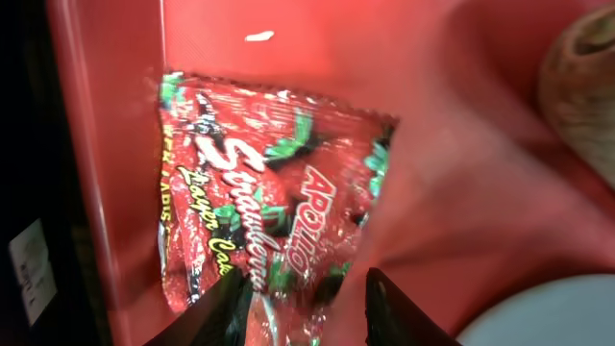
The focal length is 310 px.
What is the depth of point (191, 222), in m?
0.089
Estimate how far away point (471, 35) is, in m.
0.075
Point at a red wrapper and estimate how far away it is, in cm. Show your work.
Pixel: (276, 155)
Endpoints: (161, 199), (359, 232)
Apparent span = √((359 − 161)² + (232 − 199)²) = 201 px
Real span ≈ 5.8 cm
Depth = focal length × real span / apparent span = 310 × 5.8 / 201 = 8.9 cm
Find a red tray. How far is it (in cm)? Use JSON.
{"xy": [492, 224], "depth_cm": 10.1}
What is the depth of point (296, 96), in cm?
7.8
